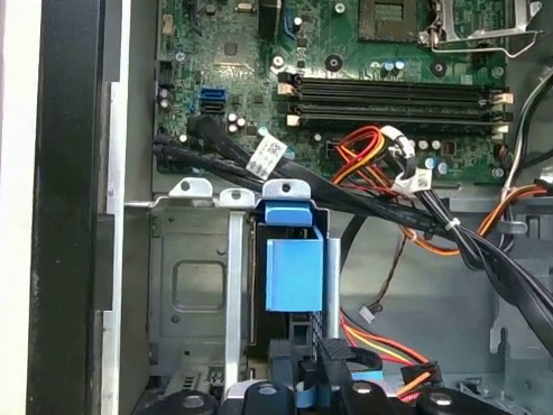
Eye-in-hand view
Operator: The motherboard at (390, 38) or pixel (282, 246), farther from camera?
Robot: motherboard at (390, 38)
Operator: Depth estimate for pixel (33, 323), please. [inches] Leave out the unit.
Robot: 5.5
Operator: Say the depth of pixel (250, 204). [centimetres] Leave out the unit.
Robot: 16.0
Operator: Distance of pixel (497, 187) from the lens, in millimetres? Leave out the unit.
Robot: 318
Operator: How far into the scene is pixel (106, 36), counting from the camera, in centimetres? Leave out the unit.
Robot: 14.5
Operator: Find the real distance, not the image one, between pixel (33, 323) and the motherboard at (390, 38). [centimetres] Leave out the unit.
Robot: 27.5
